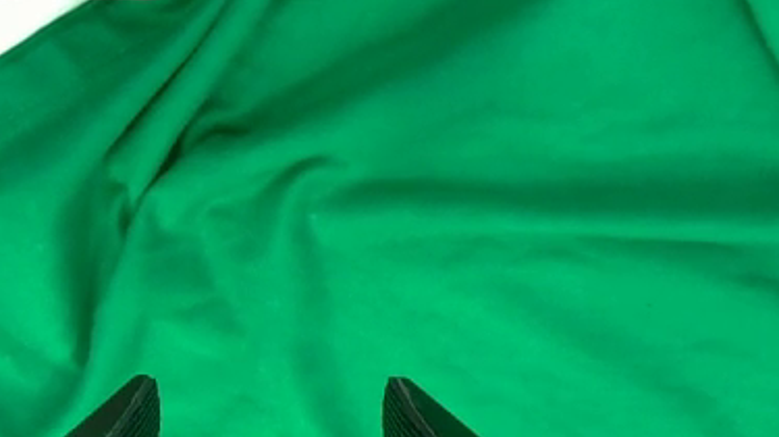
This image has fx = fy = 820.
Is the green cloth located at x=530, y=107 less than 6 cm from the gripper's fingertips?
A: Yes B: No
B
